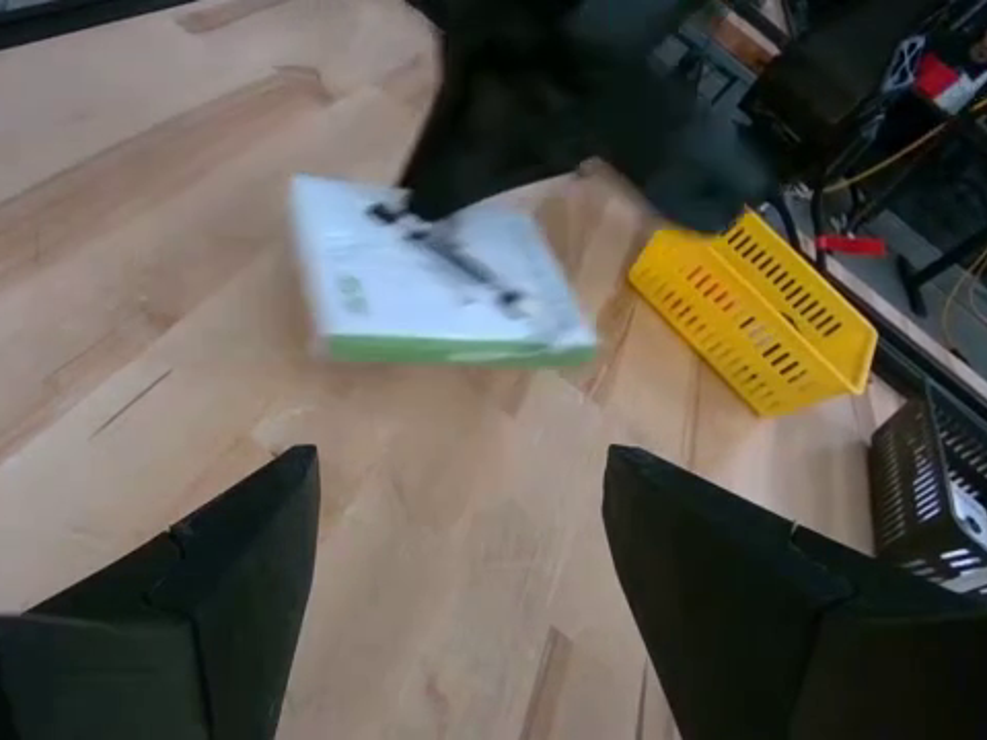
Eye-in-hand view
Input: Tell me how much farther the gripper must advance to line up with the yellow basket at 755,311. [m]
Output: 0.278
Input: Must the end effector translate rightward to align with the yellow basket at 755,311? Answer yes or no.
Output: Yes.
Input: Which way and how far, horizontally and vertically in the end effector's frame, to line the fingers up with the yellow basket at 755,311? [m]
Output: 0.188 right, 0.050 down
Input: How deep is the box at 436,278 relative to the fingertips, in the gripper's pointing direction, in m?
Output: 0.128
